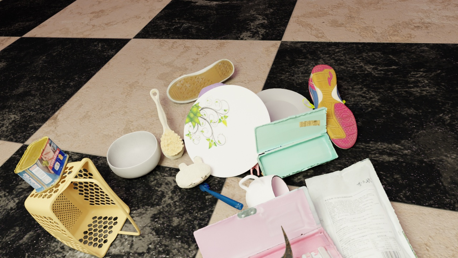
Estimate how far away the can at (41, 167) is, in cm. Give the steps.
Edge pixels: (58, 146), (26, 182)
Real size parallel to the image plane: about 9.1 cm
Size in the image = sqrt((58 - 26)^2 + (182 - 146)^2) = 48 px
Focal length: about 330 px
Depth = focal length * real size / size in the image = 330 * 9.1 / 48 = 62.6 cm
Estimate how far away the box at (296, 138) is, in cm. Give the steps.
Edge pixels: (257, 159), (329, 137)
Real size parallel to the image plane: about 17.1 cm
Size in the image = sqrt((329 - 257)^2 + (159 - 137)^2) = 75 px
Depth = focal length * real size / size in the image = 330 * 17.1 / 75 = 75.2 cm
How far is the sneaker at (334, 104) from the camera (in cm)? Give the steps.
Edge pixels: (315, 66), (350, 148)
Real size parallel to the image plane: about 23.3 cm
Size in the image = sqrt((350 - 315)^2 + (148 - 66)^2) = 89 px
Depth = focal length * real size / size in the image = 330 * 23.3 / 89 = 86.4 cm
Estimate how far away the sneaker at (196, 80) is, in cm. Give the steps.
Edge pixels: (167, 96), (234, 68)
Real size parallel to the image plane: about 23.5 cm
Size in the image = sqrt((234 - 167)^2 + (96 - 68)^2) = 73 px
Depth = focal length * real size / size in the image = 330 * 23.5 / 73 = 106.2 cm
